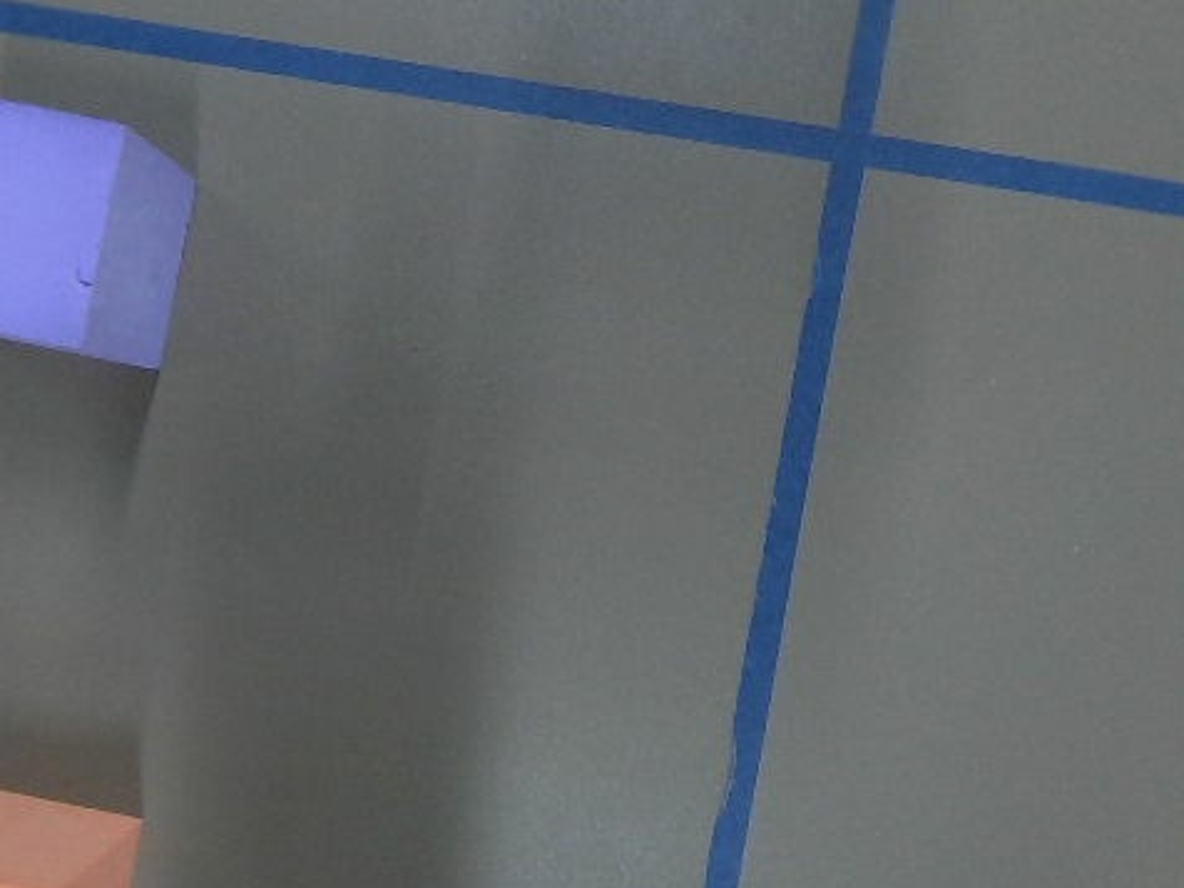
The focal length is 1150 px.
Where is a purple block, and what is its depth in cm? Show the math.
Location: (31, 222)
Edges: (9, 336), (56, 112)
Size in pixels = sqrt((56 - 9)^2 + (336 - 112)^2) = 229 px
True size: about 5.9 cm
Distance from the camera = focal length * true size / size in pixels = 1150 * 5.9 / 229 = 29.6 cm
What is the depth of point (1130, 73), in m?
0.34
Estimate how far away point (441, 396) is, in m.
0.35
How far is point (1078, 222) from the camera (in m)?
0.34
